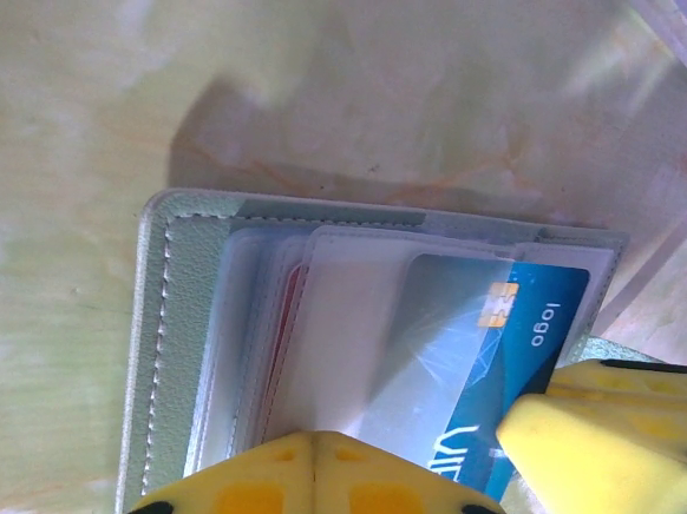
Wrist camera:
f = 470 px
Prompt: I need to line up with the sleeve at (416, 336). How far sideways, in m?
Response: Right by 0.021 m

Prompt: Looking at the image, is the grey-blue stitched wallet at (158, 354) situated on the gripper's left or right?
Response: Left

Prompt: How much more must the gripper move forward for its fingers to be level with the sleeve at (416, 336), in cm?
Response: 1.2 cm

